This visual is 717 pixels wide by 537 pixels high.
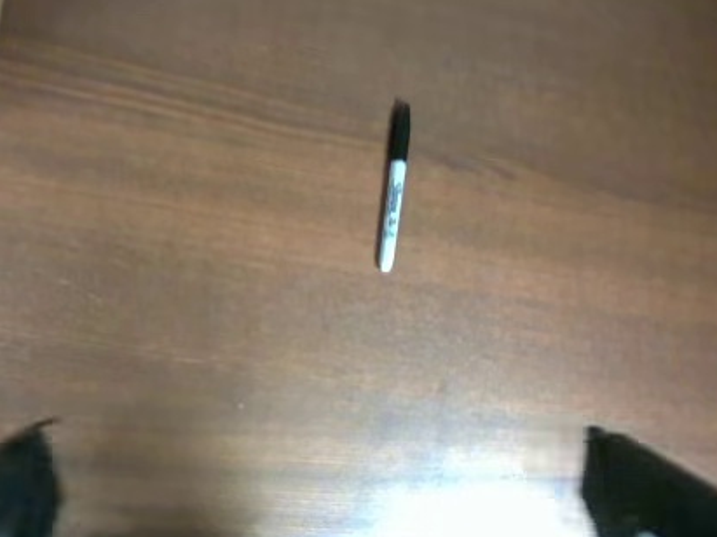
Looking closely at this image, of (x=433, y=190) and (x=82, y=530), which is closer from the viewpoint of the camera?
(x=82, y=530)

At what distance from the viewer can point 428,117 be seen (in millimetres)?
469

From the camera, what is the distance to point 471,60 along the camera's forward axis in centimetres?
48.6

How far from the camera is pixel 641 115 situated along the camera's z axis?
524 mm

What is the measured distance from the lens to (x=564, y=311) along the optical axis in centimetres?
48.0

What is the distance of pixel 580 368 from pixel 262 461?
26.7 cm

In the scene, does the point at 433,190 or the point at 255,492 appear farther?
the point at 433,190

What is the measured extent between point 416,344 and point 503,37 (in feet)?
0.914

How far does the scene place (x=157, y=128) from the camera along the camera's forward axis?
411 millimetres

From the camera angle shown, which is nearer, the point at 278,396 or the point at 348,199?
the point at 278,396

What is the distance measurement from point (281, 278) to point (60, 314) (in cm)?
15.7

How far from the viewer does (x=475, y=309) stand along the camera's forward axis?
45.9cm

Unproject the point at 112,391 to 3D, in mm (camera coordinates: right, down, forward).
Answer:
(-171, 85, 384)

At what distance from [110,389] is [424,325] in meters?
0.235

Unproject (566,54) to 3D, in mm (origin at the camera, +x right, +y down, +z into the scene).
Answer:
(185, -192, 511)

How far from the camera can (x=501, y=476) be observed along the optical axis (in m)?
0.450

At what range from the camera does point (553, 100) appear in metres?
0.501

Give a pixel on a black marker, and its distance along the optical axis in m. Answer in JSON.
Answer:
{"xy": [395, 189], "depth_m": 0.443}
